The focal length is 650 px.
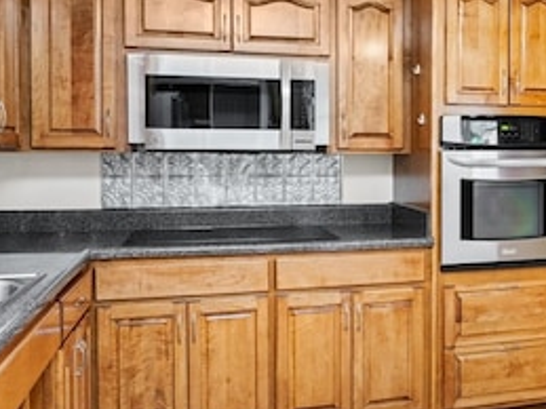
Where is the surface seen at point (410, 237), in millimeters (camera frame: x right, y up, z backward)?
(666, -155, -3079)

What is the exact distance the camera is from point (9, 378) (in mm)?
1726

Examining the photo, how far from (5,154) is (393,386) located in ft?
7.11

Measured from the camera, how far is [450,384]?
10.1 feet

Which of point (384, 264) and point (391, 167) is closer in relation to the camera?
point (384, 264)

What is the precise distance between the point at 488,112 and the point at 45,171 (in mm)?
2197

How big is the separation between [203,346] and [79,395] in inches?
21.9

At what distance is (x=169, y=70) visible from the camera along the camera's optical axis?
121 inches

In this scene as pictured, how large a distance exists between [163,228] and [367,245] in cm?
108

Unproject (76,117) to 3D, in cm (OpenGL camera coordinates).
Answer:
(-86, 41, -312)

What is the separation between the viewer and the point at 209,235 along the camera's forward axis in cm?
324

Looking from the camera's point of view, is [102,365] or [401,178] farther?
[401,178]

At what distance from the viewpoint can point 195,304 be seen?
9.51 feet

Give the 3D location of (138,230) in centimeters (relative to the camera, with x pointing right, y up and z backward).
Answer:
(-64, -12, -342)

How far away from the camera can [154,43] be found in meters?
3.09

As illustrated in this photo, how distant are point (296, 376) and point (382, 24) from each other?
1752 mm

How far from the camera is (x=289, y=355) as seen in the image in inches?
117

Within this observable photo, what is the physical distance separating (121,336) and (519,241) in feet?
6.08

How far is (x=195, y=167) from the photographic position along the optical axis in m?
3.47

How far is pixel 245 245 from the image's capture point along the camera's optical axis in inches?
115
